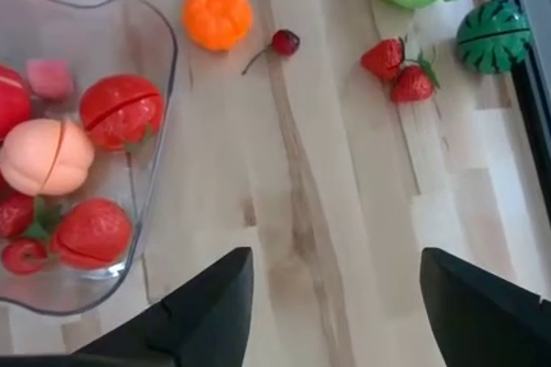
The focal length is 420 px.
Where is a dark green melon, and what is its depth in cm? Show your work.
Location: (494, 36)
Endpoints: (457, 36), (531, 36)
Size in pixels = 531 − 457 = 74 px
Real size ≈ 6.0 cm
Depth = focal length × real size ÷ size in pixels = 420 × 6.0 ÷ 74 = 34.1 cm
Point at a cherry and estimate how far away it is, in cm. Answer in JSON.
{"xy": [283, 42], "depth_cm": 33.9}
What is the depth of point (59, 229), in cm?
25.6
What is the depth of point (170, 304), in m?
0.073
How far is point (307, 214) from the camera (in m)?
0.338
